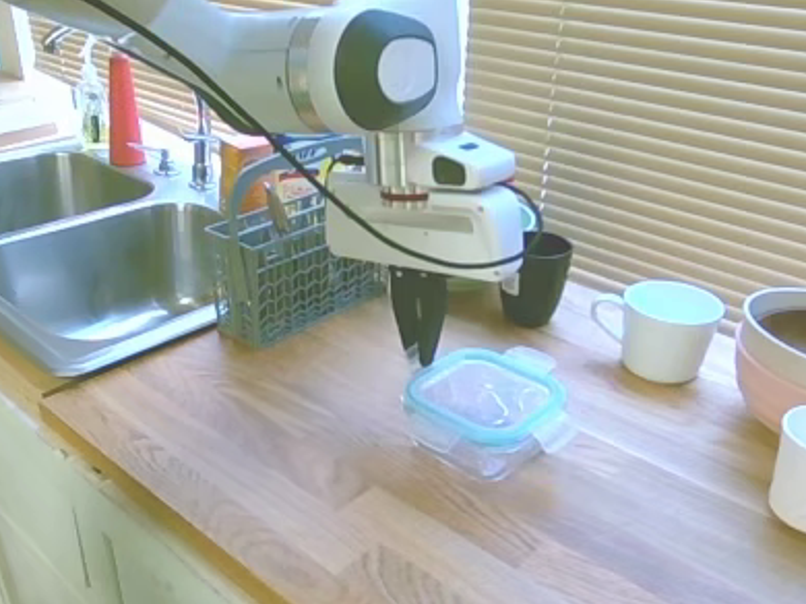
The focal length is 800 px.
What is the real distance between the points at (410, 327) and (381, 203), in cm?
12.0
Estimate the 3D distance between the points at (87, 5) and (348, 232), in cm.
38.1
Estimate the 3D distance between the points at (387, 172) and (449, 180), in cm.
5.7
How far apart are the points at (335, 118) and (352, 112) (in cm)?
1.6
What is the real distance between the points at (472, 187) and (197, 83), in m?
0.228
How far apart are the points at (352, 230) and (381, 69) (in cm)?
21.1
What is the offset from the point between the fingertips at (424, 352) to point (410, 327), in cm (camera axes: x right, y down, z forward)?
-1.5, -2.4, -1.4
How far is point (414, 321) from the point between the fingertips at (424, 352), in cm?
3.6
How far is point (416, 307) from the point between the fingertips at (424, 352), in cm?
5.2
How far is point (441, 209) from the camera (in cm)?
68.2
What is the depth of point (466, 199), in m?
0.648
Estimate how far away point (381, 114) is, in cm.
58.1
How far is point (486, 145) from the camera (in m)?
0.671
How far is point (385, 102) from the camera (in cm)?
57.4
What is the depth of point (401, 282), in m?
0.745
